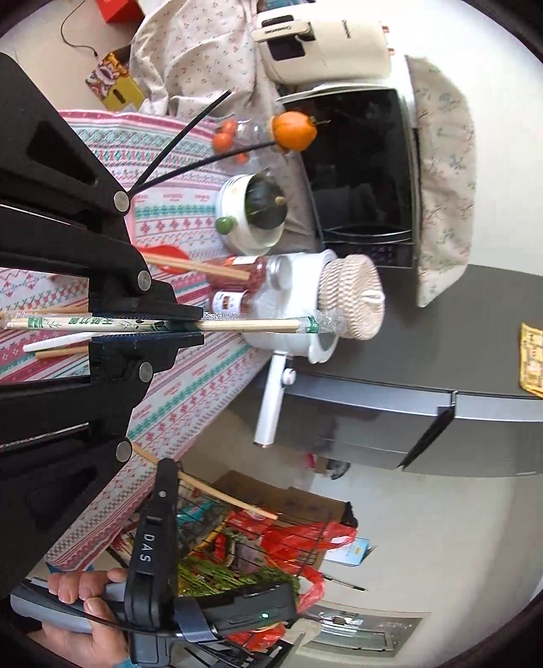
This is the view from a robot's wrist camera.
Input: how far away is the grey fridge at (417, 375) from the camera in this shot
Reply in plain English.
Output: Close to 57.0 centimeters.
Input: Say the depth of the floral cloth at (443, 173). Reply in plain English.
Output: I'd say 34.3 centimeters.
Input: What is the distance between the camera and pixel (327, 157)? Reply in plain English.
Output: 45.9 centimeters or so.
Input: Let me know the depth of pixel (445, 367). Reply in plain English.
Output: Roughly 55.1 centimeters from the viewpoint.
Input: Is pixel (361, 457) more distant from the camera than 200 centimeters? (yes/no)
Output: No.
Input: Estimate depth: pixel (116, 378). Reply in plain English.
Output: 6.8 centimeters, roughly.
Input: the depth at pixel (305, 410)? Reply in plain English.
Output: 74.4 centimeters, roughly.
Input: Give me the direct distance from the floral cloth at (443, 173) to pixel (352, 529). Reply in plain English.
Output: Just about 69.6 centimeters.
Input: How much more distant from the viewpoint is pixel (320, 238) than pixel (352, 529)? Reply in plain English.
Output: I'd say 33.9 centimeters.
